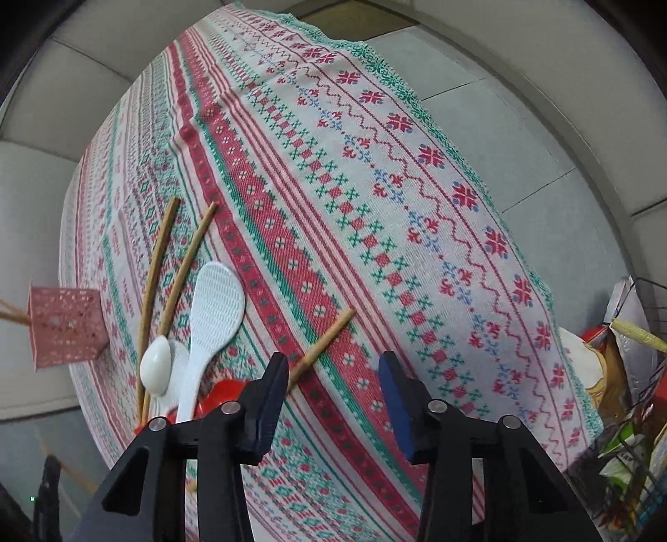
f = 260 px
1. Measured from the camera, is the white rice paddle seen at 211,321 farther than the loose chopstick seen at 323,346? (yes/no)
Yes.
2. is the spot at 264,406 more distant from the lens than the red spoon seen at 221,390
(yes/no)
No.
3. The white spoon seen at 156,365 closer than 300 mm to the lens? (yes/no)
Yes.
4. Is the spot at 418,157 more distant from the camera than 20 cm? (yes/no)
No.
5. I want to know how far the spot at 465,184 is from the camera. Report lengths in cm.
~11.7 cm.
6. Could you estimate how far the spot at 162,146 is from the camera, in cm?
~19.0 cm.
